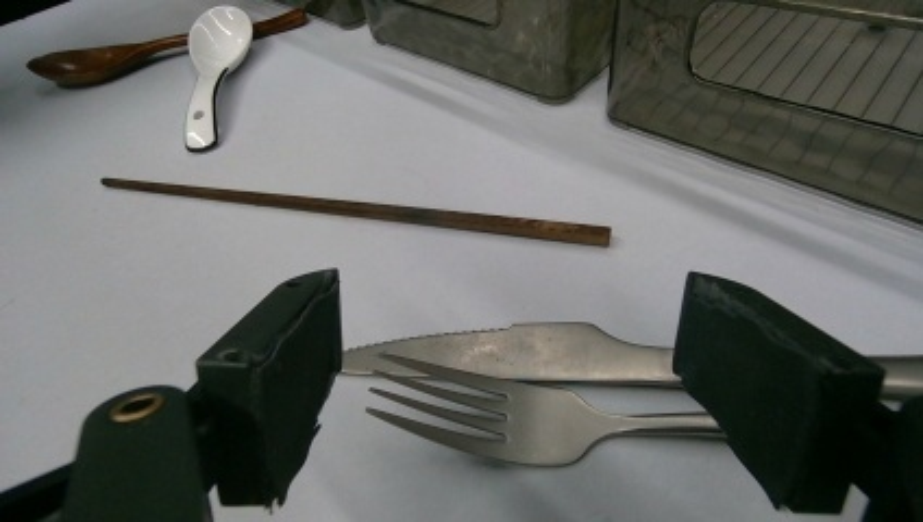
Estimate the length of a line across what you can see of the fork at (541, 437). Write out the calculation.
True size ≈ 2.2 cm
Edges: (536, 465), (550, 388)
Apparent size = √((550 − 536)² + (465 − 388)²) = 78 px
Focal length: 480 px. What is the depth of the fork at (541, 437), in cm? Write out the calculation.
Depth = focal length × true size ÷ apparent size = 480 × 2.2 ÷ 78 = 13.5 cm
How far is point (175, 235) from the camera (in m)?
0.21
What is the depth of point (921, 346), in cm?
13.2
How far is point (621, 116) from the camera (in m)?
0.21
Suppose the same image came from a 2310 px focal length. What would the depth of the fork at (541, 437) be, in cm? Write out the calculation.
Depth = focal length × true size ÷ apparent size = 2310 × 2.2 ÷ 78 = 65.2 cm
